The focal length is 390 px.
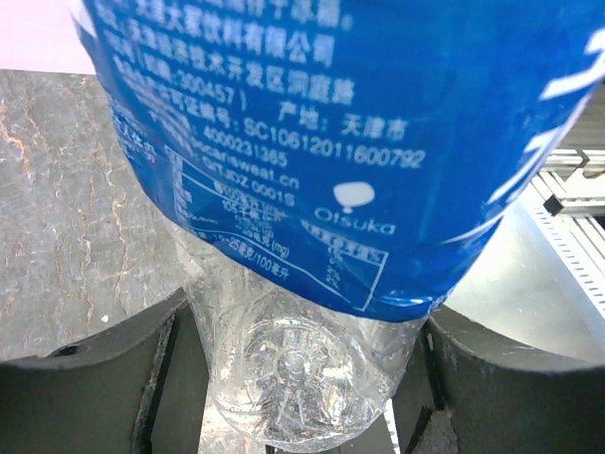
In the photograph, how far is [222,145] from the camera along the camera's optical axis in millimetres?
60

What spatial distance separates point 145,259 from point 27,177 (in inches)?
8.03

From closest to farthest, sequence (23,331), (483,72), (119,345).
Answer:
(483,72)
(119,345)
(23,331)

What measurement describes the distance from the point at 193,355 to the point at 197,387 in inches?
0.49

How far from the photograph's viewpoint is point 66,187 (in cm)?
50.0

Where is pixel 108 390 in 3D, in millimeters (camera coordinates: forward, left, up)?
(62, 31, -26)

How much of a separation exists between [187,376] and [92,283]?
0.379m

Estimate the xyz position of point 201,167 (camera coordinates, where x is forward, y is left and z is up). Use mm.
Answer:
(65, 17, 10)

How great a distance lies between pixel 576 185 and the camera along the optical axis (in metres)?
0.701

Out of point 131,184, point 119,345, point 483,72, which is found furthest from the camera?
point 131,184

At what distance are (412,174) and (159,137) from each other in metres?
0.042

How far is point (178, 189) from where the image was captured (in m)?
0.072

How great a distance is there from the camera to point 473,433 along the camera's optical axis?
6.7 cm

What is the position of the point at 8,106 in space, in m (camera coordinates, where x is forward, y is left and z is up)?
(0.577, 0.439, 0.181)

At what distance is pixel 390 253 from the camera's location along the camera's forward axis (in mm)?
63

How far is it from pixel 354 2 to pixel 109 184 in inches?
21.34

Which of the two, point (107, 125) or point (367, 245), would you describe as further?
point (107, 125)

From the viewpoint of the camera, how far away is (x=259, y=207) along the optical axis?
0.066 metres

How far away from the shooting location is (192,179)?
0.068 metres

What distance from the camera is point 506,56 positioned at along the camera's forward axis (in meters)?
0.044

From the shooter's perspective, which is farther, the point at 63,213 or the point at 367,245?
the point at 63,213

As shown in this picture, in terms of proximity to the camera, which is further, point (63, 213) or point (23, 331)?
point (63, 213)
